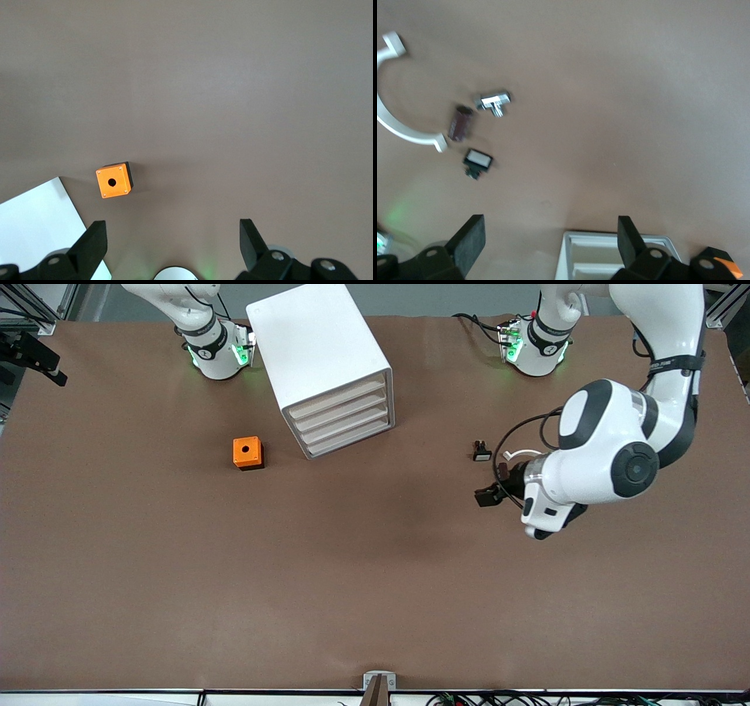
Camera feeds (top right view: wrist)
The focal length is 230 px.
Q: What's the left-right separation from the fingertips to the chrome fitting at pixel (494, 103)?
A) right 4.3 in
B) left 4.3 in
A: B
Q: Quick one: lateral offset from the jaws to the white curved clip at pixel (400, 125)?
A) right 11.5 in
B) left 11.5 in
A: B
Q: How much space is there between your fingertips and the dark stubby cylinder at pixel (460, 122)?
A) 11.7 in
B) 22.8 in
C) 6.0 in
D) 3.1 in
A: A
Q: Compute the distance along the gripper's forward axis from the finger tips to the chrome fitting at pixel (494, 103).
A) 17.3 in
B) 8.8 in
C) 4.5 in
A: B
